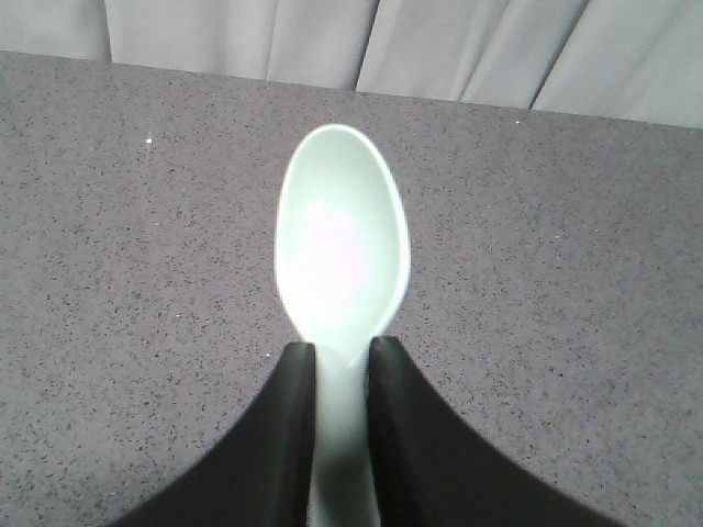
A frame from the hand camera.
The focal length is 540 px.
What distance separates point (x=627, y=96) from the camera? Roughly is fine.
Approx. 70 cm
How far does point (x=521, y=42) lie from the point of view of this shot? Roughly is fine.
Approx. 61 cm
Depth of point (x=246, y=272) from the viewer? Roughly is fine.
Approx. 45 cm
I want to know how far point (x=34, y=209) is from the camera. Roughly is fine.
Approx. 45 cm
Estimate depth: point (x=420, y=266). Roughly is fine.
Approx. 49 cm
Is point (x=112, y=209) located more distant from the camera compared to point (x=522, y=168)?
No
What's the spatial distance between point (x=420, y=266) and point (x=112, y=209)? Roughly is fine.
Approx. 27 cm
